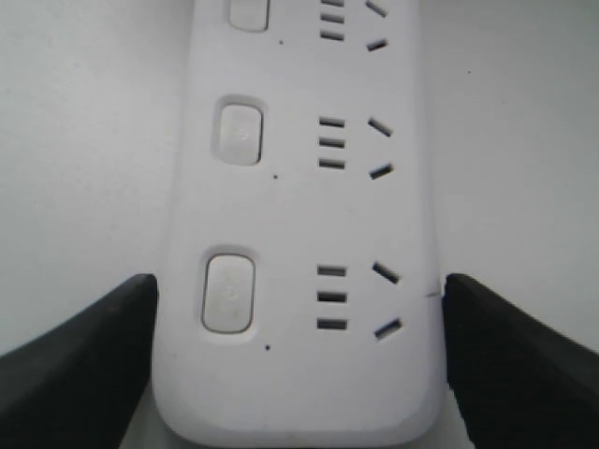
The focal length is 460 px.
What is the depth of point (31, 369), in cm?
7.2
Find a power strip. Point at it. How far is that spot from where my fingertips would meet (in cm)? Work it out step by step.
Where the fingertips would meet: at (304, 326), depth ≈ 12.0 cm
Power strip: at (298, 339), depth ≈ 10.8 cm
Ahead = object depth − fingertip depth = 10.8 − 12.0 = -1.2 cm
Right of the fingertips ≈ -0.2 cm
Down from the fingertips ≈ 0.0 cm
Total distance = √(ahead² + right² + down²) = √((-1.2)² + (-0.2)² + 0.0²) = 1.2 cm
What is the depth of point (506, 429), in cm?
9.0
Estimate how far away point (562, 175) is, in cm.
17.2
